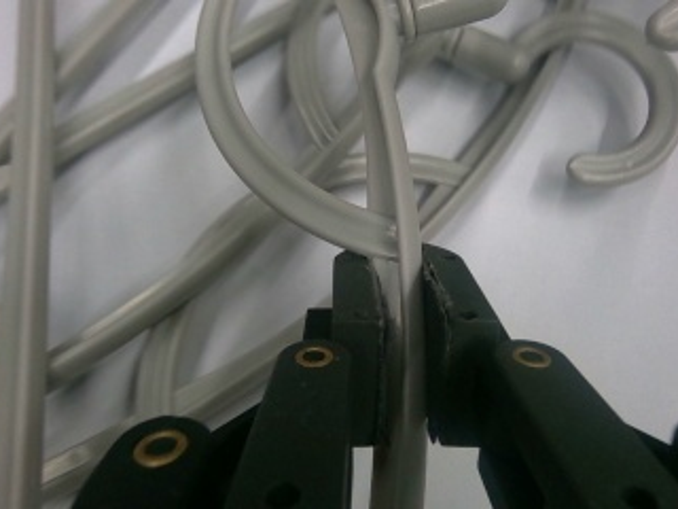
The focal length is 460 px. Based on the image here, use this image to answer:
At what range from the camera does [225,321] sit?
0.144 meters

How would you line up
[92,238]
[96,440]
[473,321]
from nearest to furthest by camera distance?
[473,321], [96,440], [92,238]

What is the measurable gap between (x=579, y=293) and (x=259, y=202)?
0.110 m

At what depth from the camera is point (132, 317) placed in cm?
14.0

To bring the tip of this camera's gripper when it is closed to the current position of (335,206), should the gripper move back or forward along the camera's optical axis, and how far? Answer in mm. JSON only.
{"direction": "back", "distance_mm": 20}

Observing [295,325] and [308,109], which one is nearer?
[295,325]

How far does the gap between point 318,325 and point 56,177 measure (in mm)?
123

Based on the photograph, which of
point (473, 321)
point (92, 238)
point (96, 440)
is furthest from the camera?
point (92, 238)

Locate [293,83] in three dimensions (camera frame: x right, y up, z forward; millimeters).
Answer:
(-16, 62, 167)

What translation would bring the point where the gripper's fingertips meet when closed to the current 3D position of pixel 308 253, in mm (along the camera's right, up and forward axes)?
(-23, 8, 38)

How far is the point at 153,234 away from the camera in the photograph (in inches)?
6.00

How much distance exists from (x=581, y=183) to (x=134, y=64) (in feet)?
0.549

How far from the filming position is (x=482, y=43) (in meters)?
0.157

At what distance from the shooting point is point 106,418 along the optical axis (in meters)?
0.135

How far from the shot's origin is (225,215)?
6.05 inches

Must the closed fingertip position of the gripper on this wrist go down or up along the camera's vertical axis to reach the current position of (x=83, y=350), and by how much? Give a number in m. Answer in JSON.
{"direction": "down", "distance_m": 0.021}

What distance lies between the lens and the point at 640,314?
14.8 centimetres

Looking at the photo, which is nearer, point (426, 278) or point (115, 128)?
point (426, 278)

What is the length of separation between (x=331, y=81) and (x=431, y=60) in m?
0.040

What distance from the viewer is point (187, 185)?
0.519ft

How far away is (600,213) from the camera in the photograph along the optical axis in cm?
15.9

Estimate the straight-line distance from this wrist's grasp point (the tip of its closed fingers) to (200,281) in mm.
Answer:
65

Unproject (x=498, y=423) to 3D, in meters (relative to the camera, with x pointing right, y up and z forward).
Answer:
(0.023, -0.024, 0.064)

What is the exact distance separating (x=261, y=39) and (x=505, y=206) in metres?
0.109

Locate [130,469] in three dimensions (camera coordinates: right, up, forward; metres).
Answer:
(-0.024, -0.025, 0.053)

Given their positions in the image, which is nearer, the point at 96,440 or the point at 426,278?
the point at 426,278

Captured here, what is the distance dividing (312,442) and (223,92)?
0.077 m
